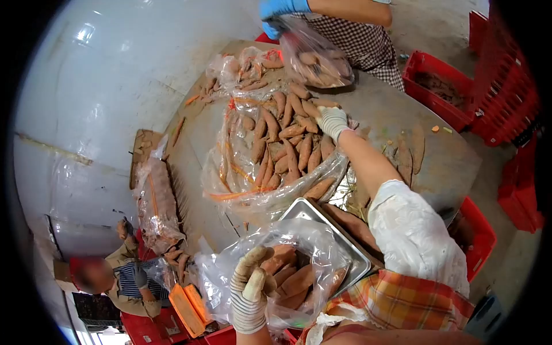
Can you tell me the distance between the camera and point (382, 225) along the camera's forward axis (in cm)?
23.6

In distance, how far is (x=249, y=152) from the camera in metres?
0.720

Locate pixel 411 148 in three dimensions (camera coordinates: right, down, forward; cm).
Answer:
(37.8, -6.7, 40.0)

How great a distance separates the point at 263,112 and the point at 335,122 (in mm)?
342

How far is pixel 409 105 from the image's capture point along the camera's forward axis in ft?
1.427

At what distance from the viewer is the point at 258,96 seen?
0.751 meters

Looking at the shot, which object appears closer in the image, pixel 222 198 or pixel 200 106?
pixel 222 198

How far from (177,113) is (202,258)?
113.4 centimetres

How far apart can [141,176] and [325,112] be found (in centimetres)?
109.4

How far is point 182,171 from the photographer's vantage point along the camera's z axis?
973 millimetres

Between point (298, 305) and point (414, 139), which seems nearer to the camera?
point (298, 305)

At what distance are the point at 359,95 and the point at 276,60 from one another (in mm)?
490

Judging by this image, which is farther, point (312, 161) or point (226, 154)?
point (226, 154)

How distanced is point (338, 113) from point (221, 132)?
54.4 cm

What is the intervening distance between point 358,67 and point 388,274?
67.5 cm

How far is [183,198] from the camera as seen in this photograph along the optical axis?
35.61 inches

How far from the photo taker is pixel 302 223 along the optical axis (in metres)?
0.382

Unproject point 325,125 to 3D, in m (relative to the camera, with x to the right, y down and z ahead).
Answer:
(0.130, -0.131, 0.477)

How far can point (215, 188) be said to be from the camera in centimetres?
68.6

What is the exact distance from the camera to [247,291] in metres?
0.215

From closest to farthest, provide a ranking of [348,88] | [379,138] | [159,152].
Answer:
[379,138], [348,88], [159,152]

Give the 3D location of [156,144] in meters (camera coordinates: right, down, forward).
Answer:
(-1.155, -0.257, 1.340)

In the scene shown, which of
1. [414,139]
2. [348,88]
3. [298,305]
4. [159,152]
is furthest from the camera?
[159,152]
